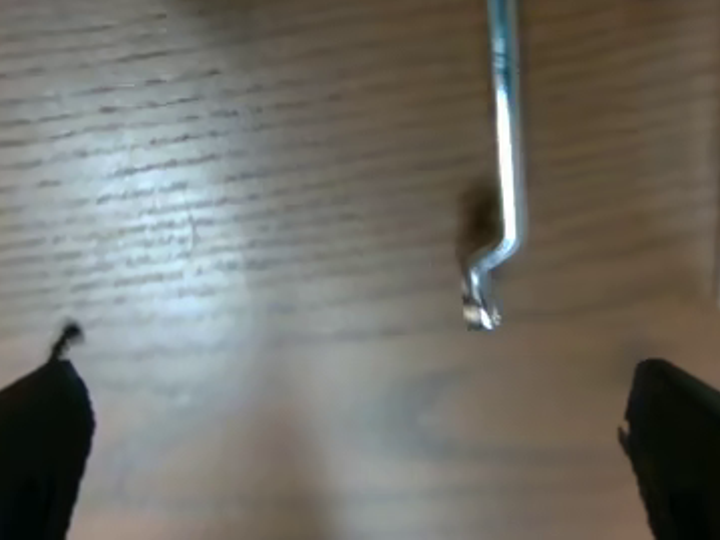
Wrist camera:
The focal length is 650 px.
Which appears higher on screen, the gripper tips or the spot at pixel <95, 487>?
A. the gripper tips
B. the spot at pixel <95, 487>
A

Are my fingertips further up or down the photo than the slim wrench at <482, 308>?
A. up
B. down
B

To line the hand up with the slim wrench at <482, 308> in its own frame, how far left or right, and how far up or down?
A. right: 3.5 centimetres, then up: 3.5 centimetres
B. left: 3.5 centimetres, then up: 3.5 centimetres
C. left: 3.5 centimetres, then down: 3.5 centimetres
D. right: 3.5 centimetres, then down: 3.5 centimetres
D

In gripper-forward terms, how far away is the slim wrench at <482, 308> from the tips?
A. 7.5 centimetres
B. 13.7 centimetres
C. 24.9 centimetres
A

